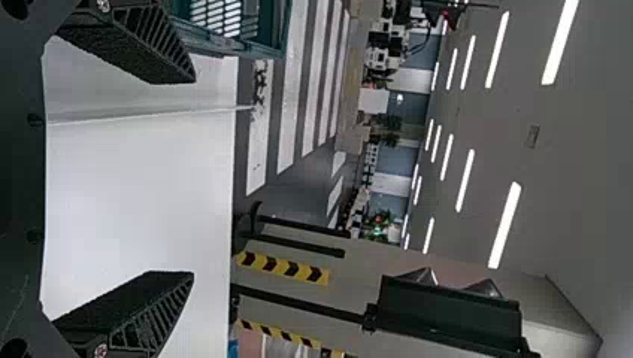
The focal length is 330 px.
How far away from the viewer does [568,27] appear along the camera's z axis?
3.334 meters

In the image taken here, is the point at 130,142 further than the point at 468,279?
No

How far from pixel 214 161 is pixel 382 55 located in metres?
8.851

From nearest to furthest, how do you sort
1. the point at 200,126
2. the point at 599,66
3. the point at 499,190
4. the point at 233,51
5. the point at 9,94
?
the point at 9,94 < the point at 233,51 < the point at 200,126 < the point at 599,66 < the point at 499,190

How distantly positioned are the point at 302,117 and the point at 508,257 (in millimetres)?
2970

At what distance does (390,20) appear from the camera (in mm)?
8366

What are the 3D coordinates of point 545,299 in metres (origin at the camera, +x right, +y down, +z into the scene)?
(1.826, 0.973, 2.558)

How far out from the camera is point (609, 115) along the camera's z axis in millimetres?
2483

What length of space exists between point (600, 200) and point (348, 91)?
16.959 ft

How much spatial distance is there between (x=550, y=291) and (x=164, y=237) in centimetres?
319.1

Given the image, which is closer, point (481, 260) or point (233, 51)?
point (233, 51)

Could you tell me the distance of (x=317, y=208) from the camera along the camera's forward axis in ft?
19.499

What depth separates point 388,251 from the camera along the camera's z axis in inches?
121.95

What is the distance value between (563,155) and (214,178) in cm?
346.4

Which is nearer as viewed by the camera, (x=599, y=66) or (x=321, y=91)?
(x=599, y=66)

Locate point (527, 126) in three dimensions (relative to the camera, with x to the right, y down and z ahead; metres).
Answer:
(2.564, -0.627, 3.903)

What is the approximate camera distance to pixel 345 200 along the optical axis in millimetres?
10615

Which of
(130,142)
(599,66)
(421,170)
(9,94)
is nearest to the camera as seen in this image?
(9,94)

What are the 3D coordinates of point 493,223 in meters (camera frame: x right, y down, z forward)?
(2.443, 0.631, 4.453)

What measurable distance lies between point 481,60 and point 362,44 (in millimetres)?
2521

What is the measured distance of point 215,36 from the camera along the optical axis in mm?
308

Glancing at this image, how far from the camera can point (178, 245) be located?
567 millimetres

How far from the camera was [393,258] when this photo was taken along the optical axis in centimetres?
298.1
